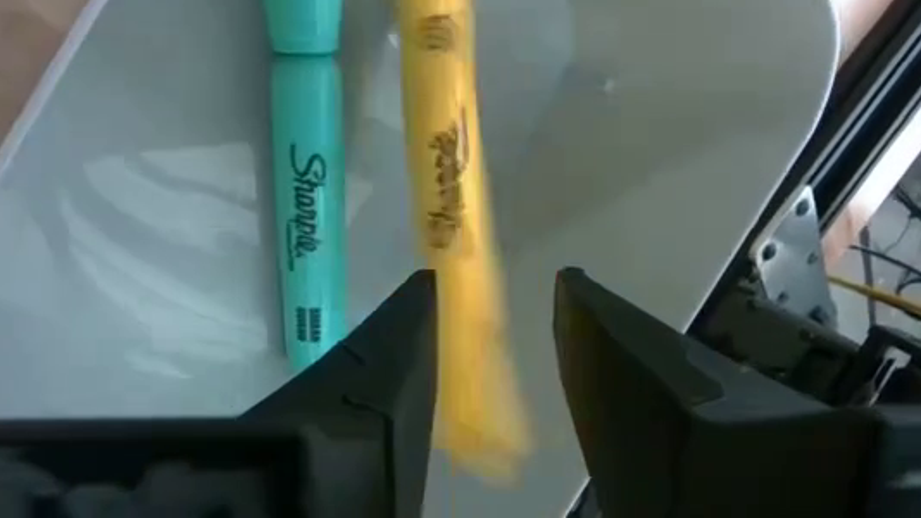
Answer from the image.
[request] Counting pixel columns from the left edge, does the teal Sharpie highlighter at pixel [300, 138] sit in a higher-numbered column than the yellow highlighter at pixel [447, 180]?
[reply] no
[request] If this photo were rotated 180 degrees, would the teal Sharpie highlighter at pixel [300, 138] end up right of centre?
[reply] yes
